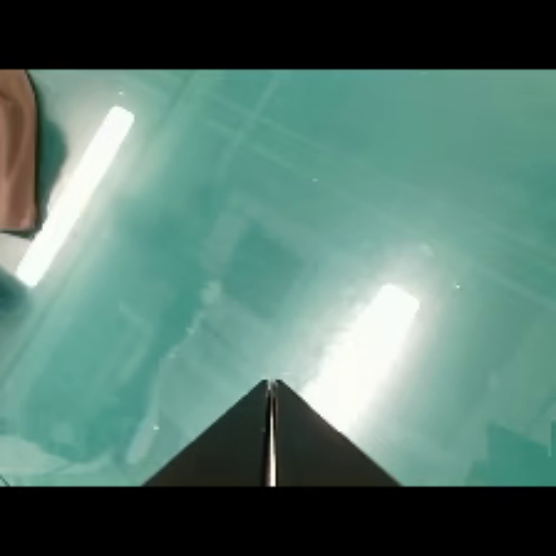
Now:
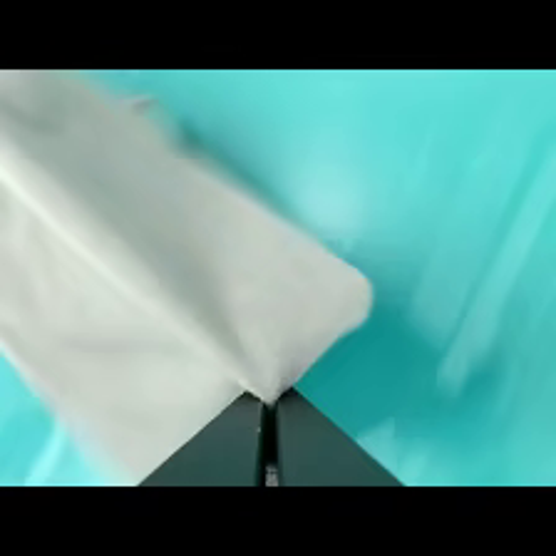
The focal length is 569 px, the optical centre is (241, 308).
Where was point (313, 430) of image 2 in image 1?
on the gripper
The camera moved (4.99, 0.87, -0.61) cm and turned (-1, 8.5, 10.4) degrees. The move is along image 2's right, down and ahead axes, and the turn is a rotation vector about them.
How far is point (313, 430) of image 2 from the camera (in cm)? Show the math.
Match in image 1: it moves with the camera, so can't triangulate
Depth by eye ~ 15.5 cm
